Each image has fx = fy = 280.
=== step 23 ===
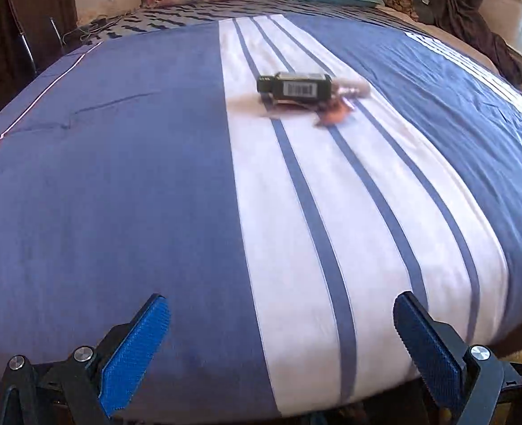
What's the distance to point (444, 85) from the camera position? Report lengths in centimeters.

The camera is 38.9 cm from point (444, 85).

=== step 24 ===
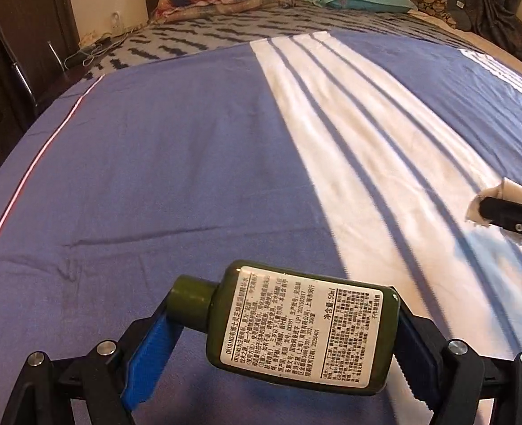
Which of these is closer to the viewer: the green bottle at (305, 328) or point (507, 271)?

The green bottle at (305, 328) is nearer.

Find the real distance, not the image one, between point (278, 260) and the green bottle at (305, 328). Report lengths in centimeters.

Approximately 10.2 cm.

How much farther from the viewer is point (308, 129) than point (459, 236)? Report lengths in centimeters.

The gap is 11.3 cm.

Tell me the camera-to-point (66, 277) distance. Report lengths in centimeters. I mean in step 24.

Estimated at 18.6 cm.

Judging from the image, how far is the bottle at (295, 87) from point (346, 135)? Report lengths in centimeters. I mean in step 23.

That's roughly 7.7 cm.

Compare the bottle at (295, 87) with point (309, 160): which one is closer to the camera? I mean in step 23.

It looks like point (309, 160) is nearer.

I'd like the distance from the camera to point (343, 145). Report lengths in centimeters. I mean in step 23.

It's 23.9 cm away.

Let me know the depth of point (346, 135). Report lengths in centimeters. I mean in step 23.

25.0 cm.

